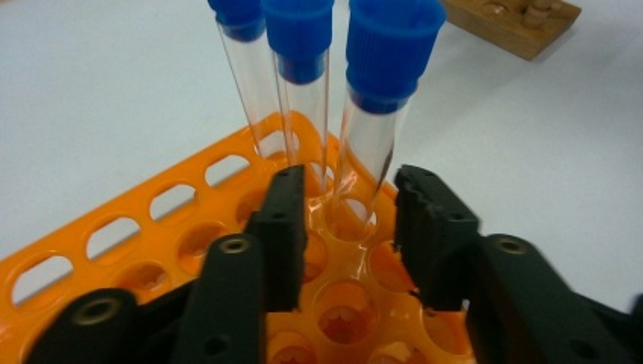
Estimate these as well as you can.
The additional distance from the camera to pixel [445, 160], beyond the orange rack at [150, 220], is 3.0in.
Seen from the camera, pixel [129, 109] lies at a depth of 8.4in.
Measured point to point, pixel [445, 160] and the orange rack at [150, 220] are 6.0in apart.
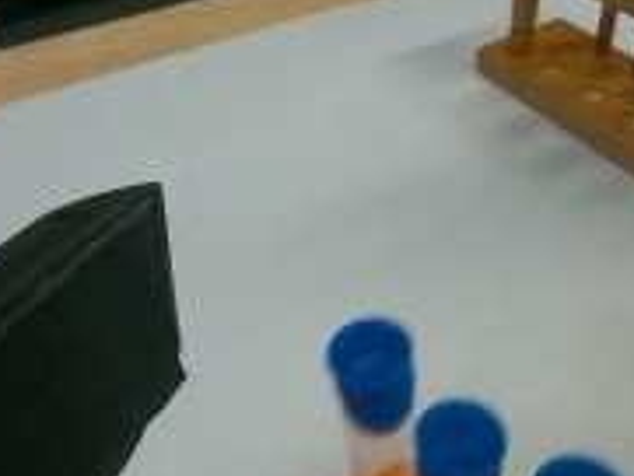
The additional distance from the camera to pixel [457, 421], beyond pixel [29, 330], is 2.6in.
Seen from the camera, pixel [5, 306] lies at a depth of 2.7in.
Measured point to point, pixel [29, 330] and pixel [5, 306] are 0.1in apart.
